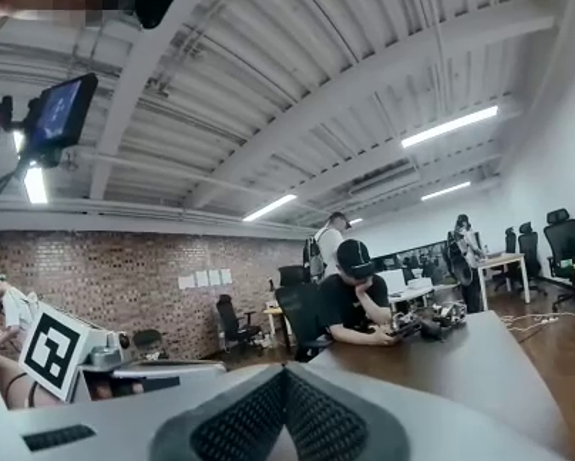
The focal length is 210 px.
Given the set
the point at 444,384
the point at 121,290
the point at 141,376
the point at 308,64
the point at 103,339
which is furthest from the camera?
the point at 121,290

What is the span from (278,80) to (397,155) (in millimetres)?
2215

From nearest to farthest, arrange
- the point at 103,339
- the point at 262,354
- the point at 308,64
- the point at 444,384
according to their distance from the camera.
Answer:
the point at 103,339 → the point at 444,384 → the point at 308,64 → the point at 262,354

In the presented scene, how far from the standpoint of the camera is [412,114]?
263.8 cm

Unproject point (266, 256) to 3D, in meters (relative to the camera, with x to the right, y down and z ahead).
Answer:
(-0.529, 0.669, 5.432)

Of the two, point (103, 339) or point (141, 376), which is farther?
point (103, 339)

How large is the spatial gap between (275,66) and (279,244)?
4.582m

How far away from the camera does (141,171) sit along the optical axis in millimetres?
2715

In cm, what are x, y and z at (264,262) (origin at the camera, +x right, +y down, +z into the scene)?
(-58.9, 79.6, 529.2)

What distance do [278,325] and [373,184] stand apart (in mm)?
3839

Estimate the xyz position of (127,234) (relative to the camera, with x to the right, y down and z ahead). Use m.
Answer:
(-2.605, -0.003, 3.018)

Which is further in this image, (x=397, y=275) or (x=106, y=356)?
(x=397, y=275)

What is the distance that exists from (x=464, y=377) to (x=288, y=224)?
5.049 meters

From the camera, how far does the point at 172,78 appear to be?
5.334 ft

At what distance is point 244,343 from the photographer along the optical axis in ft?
12.358

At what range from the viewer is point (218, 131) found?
8.086 ft

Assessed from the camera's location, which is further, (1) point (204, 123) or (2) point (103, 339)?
(1) point (204, 123)

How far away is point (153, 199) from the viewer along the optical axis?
11.314 ft

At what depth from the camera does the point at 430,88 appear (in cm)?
215.5

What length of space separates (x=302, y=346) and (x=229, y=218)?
10.497ft

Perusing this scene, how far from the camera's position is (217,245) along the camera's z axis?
14.284 ft

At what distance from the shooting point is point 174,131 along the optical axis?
2256 millimetres

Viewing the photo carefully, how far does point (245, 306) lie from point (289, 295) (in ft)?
10.371
